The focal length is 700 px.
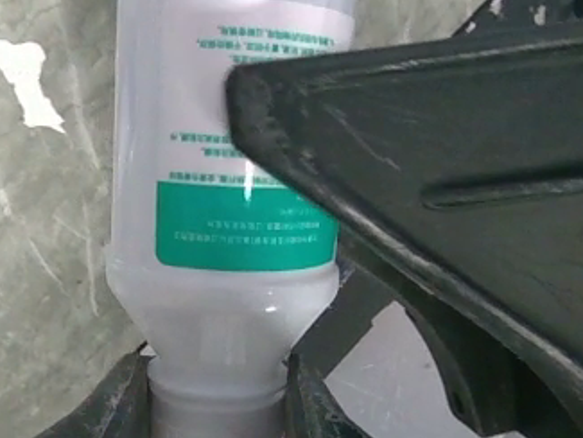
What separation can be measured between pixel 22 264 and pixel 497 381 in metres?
0.175

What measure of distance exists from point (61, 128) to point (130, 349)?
0.109m

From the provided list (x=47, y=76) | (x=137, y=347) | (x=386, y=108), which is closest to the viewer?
(x=386, y=108)

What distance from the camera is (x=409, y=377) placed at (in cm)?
46.7

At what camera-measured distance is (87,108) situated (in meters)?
0.254

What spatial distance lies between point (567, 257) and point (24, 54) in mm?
187

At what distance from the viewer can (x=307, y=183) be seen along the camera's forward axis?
0.353 feet

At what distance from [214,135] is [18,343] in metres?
0.200

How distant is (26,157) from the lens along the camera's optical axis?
24.6 centimetres

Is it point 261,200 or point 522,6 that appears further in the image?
point 522,6

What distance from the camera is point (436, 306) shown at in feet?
0.587

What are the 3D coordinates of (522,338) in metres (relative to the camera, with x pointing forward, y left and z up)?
(0.112, -0.037, -0.019)

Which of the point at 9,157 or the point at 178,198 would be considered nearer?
the point at 178,198

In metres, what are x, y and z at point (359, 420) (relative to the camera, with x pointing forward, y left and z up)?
(0.452, -0.044, -0.132)

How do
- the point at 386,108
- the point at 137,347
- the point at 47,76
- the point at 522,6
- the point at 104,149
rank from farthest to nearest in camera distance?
the point at 522,6 > the point at 137,347 > the point at 104,149 > the point at 47,76 > the point at 386,108

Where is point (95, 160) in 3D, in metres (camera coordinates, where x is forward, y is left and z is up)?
(0.264, 0.074, 0.022)

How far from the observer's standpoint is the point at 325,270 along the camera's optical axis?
0.125 meters

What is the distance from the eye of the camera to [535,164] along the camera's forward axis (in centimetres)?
11.0

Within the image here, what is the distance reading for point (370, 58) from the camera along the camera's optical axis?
0.106 meters

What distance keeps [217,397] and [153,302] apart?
0.022 metres

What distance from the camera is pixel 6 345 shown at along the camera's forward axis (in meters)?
0.269

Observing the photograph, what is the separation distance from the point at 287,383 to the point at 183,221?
0.116ft

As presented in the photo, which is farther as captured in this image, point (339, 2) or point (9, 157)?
point (9, 157)
